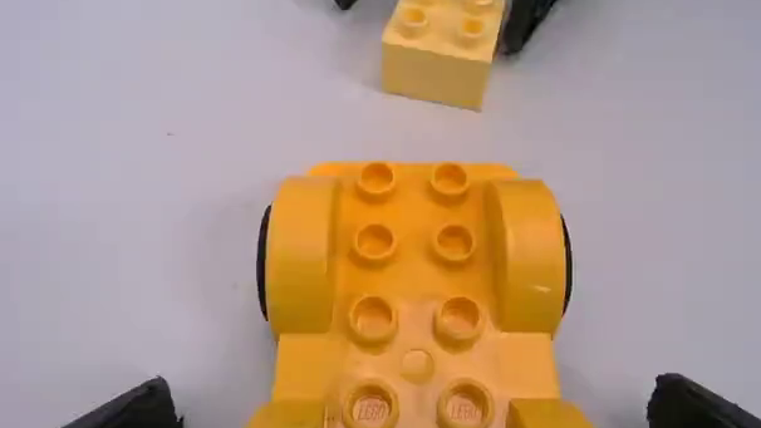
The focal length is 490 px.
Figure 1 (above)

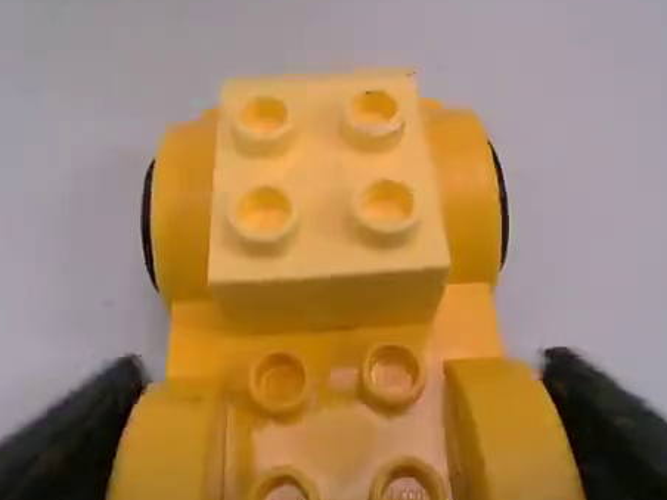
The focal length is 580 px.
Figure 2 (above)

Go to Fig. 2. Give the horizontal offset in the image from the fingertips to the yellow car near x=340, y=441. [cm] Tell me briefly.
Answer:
For the yellow car near x=340, y=441: 0.1 cm left.
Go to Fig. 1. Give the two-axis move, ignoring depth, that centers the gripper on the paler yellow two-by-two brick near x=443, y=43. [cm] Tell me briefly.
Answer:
I'd say 0.8 cm right and 5.8 cm up.
